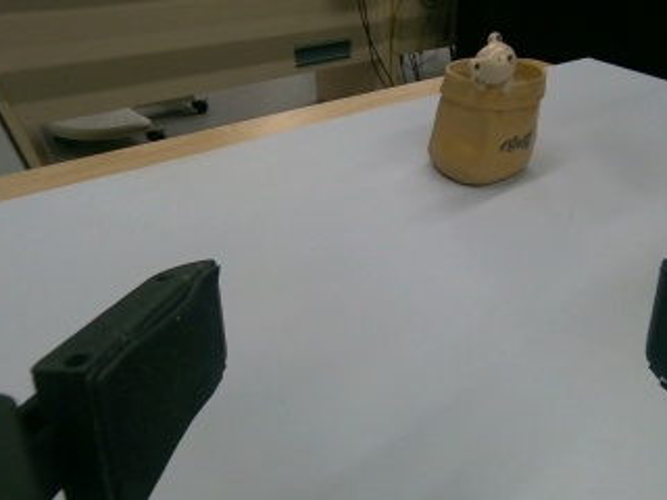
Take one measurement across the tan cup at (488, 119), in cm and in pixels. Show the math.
Actual span ≈ 7.3 cm
Opposite edges: (437, 110), (534, 128)
Apparent span = √((534 - 437)² + (128 - 110)²) = 99 px
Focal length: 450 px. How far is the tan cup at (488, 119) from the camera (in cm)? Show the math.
Distance = focal length × actual span / apparent span = 450 × 7.3 / 99 = 33.2 cm
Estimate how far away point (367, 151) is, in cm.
39.8
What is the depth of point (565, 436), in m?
0.188
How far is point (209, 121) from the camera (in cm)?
197.5
